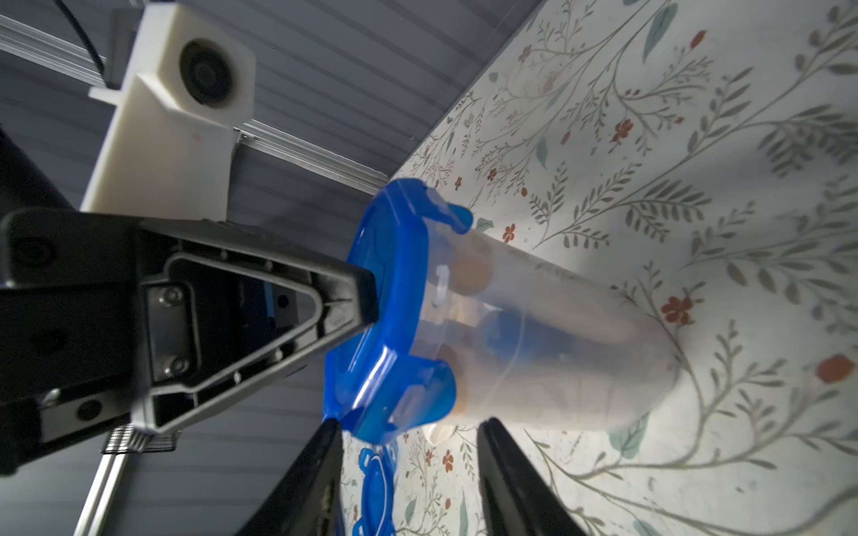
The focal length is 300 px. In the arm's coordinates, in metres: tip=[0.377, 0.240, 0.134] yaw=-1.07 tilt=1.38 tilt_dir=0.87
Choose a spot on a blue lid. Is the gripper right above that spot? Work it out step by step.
Blue lid: pixel (389, 391)
Where the gripper would land: (417, 434)
Gap right in the picture ≈ 0.015 m (as if seen from straight overhead; perspective puts the point's pixel left of the landing spot)
Gap up in the picture ≈ 0.005 m
Picture right, in the arm's axes = (cos(yaw), sin(yaw)) = (cos(-1.07), sin(-1.07)) = (0.480, -0.877)
Picture up, in the arm's axes = (-sin(yaw), cos(yaw)) = (0.877, 0.480)
Move = gap right * picture right + gap up * picture up = 0.015 * (0.480, -0.877) + 0.005 * (0.877, 0.480) = (0.012, -0.011) m
Goal = tip + move = (0.377, 0.240) + (0.012, -0.011) = (0.389, 0.229) m
Length of the move = sqrt(0.012^2 + (-0.011)^2) = 0.016 m
Lined up (within 0.02 m)? 0.016 < 0.02, so yes
